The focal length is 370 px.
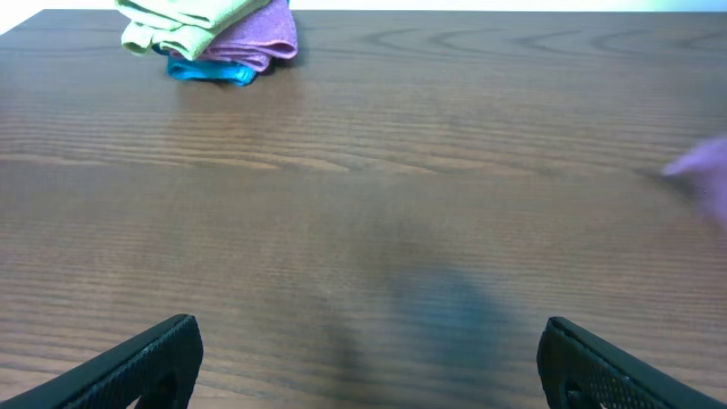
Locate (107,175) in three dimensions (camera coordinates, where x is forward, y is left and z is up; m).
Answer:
(0.318, 0.226, 0.026)

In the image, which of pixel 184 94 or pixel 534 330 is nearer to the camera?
pixel 534 330

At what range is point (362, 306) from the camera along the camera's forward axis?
0.767ft

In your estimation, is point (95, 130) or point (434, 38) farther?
point (434, 38)

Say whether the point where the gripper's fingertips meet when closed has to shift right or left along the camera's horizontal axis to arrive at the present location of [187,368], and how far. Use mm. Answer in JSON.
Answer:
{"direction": "left", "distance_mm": 43}

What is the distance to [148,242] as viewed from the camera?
0.885 feet

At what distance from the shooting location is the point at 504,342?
8.54 inches

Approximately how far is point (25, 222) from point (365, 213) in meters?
0.27

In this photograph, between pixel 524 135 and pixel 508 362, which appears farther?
pixel 524 135

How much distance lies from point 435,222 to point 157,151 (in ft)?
0.86

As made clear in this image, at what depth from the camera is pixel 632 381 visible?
2.48 inches

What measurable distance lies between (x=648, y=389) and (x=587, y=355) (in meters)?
0.01

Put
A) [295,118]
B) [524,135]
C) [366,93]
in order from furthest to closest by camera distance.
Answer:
[366,93]
[295,118]
[524,135]

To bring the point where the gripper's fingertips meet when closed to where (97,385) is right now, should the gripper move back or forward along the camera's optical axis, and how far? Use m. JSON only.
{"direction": "back", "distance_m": 0.034}

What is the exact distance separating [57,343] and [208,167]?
0.533 ft

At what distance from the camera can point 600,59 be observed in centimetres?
43.7

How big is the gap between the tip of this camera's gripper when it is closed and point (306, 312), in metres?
0.14

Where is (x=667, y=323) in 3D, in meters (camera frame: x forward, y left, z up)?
(0.222, -0.183, -0.072)

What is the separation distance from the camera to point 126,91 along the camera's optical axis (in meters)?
0.41

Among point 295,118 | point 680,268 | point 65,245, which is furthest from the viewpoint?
point 295,118

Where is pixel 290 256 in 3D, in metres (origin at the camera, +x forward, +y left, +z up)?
(0.260, 0.054, -0.036)

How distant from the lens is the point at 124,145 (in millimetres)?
346

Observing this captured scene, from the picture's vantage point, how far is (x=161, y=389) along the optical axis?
8.2 cm

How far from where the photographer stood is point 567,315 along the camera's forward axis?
0.744ft

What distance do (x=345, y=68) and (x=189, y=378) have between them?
398mm

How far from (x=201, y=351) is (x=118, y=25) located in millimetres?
614

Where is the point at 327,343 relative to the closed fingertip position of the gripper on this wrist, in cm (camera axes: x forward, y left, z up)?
(12.3, 2.2, -4.8)
